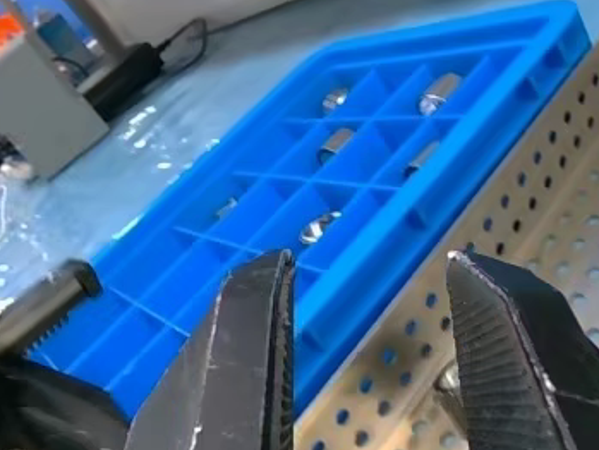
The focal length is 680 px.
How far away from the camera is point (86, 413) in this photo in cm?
16.5

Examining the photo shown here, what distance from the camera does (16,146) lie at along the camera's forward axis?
94.0 centimetres

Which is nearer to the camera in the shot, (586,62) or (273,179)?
(586,62)

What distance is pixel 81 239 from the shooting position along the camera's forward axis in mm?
662

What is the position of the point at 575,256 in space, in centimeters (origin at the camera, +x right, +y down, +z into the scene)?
(11.8, 1.4, 28.8)

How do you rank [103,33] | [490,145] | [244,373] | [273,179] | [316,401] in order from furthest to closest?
[103,33] > [273,179] > [490,145] > [316,401] > [244,373]

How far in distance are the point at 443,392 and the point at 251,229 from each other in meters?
0.209

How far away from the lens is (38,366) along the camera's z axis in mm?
182

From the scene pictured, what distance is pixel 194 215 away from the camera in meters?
0.460

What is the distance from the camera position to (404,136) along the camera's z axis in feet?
1.295

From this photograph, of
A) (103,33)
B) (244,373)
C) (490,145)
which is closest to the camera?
(244,373)

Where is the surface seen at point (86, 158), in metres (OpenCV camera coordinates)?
(-0.298, -0.092, 0.943)

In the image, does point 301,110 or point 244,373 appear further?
point 301,110

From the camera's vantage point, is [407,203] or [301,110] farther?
[301,110]

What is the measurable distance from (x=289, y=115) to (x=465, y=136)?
0.713 feet

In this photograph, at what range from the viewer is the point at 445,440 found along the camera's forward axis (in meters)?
0.250

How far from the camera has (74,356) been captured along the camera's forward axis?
0.407 m

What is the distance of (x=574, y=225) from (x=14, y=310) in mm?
235

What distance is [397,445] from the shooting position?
0.856 feet

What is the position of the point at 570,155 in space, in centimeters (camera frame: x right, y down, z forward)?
(13.1, -3.4, 32.6)

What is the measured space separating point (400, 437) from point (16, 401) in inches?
5.82

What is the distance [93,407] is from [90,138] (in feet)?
2.826
